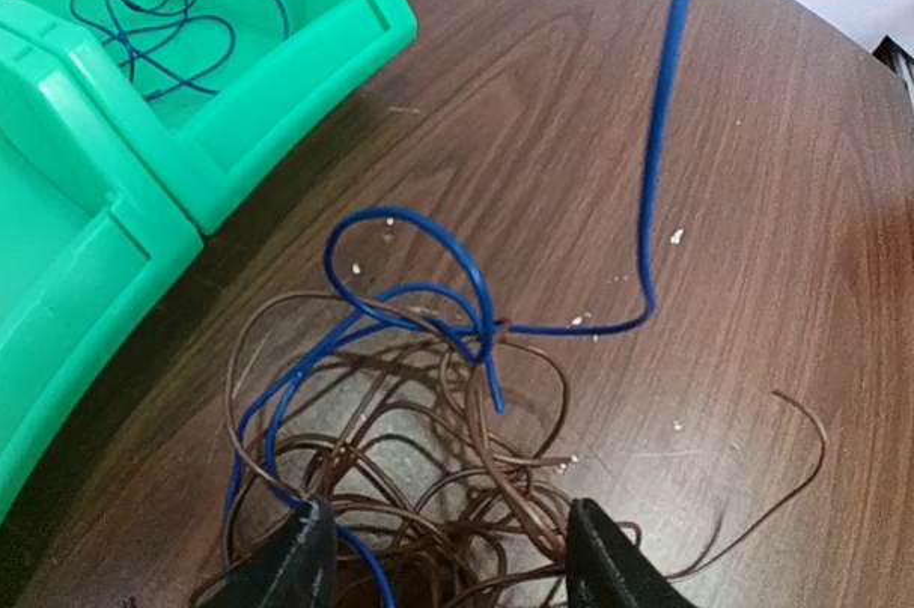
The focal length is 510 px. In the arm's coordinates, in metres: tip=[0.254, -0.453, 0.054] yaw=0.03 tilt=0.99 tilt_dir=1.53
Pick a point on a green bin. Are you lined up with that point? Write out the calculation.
Green bin: at (210, 148)
Spot straight below the gripper: (432, 530)
Offset right in the image ~ -0.069 m
Offset up in the image ~ 0.093 m
Image right, in the arm's axes = (cos(yaw), sin(yaw)) = (cos(0.03), sin(0.03)) = (1.000, 0.030)
Image up, in the arm's axes = (-sin(yaw), cos(yaw)) = (-0.030, 1.000)
Move = offset right * image right + offset up * image up = -0.069 * (1.000, 0.030) + 0.093 * (-0.030, 1.000) = (-0.072, 0.091) m
Goal = tip + move = (0.254, -0.453) + (-0.072, 0.091) = (0.182, -0.362) m
Length of the move = sqrt((-0.072)**2 + 0.091**2) = 0.116 m
Lined up (within 0.02 m)? 0.116 >= 0.02, so no
